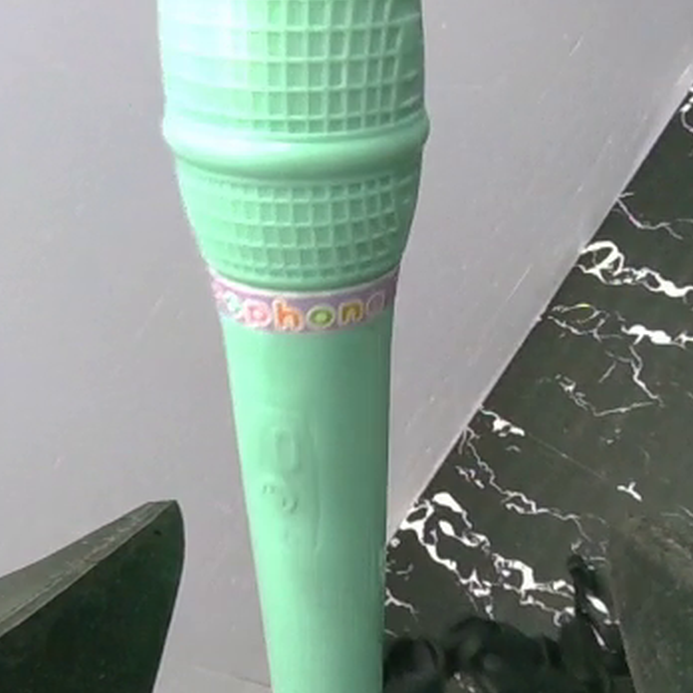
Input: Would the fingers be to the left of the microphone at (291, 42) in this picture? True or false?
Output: False.
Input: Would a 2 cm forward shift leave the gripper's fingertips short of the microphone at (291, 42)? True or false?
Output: True.
